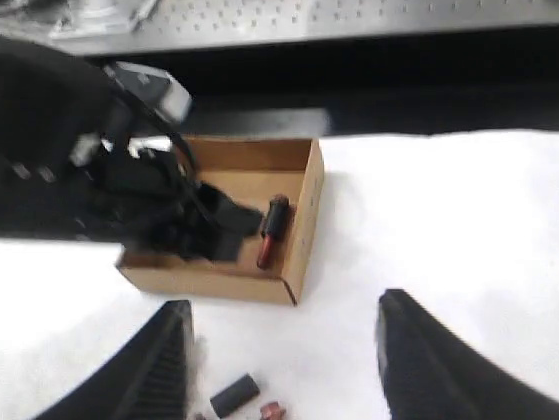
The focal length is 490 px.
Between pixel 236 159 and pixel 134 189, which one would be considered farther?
pixel 236 159

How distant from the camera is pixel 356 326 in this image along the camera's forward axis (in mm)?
366

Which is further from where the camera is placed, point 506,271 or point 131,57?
point 131,57

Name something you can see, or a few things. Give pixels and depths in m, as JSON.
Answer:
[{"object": "box", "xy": [301, 234], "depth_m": 0.387}]

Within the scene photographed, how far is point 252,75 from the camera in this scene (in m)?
0.53

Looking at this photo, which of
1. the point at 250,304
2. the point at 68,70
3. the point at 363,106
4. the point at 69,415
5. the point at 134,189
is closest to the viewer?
the point at 69,415

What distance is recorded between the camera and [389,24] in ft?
1.51

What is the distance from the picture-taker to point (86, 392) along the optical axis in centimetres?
8.4

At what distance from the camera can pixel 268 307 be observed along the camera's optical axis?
0.39 metres

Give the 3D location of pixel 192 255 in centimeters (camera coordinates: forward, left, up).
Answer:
(38.0, 6.7, -3.5)

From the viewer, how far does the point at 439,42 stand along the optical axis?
0.46 m

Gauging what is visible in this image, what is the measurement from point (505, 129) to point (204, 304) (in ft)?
1.00

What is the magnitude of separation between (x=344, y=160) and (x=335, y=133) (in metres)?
0.04

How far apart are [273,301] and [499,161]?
22.4cm

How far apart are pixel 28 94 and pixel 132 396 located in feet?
0.64

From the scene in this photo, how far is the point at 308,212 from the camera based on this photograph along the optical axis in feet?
1.33

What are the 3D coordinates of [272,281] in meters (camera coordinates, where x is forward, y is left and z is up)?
(0.364, 0.005, -0.053)

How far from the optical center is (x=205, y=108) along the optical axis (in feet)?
1.79
